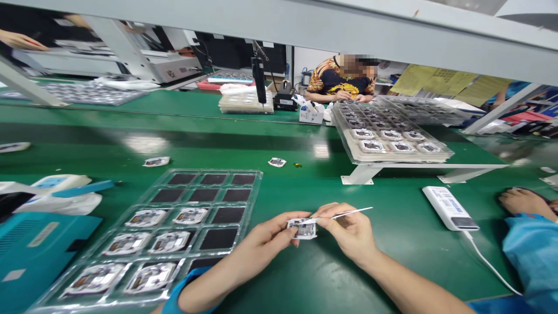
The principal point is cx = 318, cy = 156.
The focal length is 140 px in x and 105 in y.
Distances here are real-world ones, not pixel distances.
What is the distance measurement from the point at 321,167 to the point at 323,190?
10.5 centimetres

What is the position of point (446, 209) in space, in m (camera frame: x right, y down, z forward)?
(0.337, 0.185, 0.365)

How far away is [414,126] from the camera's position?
409mm

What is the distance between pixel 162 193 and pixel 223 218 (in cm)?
17.4

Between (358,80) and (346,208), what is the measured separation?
1177 mm

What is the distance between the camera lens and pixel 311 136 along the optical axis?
0.740 m

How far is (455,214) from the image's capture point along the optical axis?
1.165 feet

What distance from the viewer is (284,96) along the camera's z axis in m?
0.698

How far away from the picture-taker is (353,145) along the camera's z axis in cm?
30.1

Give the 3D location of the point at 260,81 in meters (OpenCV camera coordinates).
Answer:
(-0.228, -0.391, 0.536)

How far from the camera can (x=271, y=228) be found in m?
0.204

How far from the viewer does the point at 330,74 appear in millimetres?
946

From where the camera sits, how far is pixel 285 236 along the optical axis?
7.82 inches

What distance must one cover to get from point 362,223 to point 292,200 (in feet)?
0.650

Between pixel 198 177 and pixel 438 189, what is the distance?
2.253 ft

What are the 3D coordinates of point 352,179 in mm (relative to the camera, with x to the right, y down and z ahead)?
(100, 93, 421)

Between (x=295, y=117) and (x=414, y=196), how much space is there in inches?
26.20

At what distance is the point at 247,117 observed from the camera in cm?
69.3
